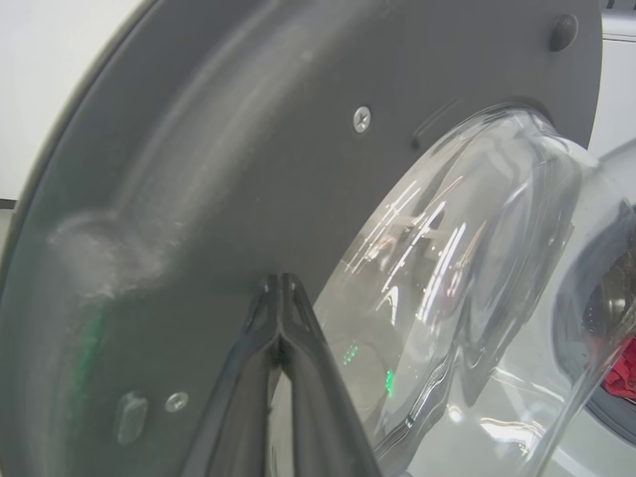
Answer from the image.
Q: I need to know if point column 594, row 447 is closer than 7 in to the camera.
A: no
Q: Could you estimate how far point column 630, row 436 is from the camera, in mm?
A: Close to 423 mm.
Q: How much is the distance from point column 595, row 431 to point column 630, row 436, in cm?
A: About 3.7 cm.
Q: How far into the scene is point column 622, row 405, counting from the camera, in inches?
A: It's roughly 17.3 in from the lens.
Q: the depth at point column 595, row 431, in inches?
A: Maybe 17.1 in.
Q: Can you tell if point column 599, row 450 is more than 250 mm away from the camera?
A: yes
